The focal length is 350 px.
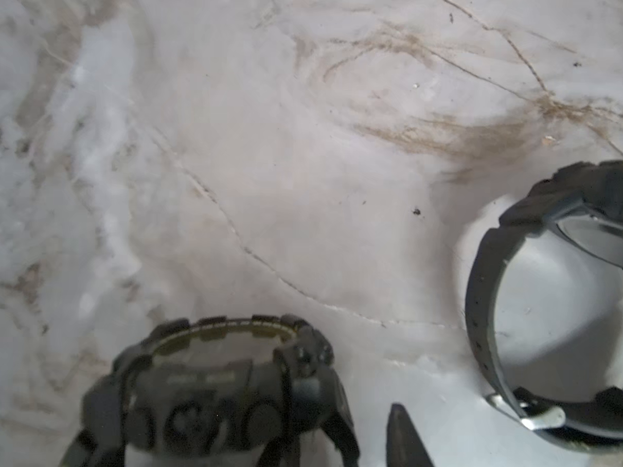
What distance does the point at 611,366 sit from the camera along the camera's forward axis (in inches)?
4.69

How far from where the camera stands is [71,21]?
143mm

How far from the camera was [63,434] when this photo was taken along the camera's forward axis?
11.5cm

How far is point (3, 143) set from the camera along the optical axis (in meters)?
0.133

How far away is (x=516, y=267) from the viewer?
125mm

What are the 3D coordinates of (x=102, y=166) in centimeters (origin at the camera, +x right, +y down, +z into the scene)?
(-7.5, -2.3, 13.2)

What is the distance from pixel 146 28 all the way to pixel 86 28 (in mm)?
22

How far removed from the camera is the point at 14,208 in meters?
0.129

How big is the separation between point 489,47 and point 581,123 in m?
0.049

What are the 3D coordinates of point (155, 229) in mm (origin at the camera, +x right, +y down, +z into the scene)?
(-55, -1, 128)

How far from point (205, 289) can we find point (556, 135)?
0.493 feet

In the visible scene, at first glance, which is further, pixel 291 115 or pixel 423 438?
pixel 291 115

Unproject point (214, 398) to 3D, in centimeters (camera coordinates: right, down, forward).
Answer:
(-1.8, 2.9, 6.7)

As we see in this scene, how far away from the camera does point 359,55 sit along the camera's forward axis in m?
0.142

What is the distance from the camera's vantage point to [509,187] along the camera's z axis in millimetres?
132

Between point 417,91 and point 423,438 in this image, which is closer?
point 423,438

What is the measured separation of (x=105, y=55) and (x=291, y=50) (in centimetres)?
7.2

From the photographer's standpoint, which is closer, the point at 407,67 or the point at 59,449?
the point at 59,449

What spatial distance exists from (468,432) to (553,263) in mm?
66

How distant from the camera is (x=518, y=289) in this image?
0.406ft

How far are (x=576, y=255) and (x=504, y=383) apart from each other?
6.3cm
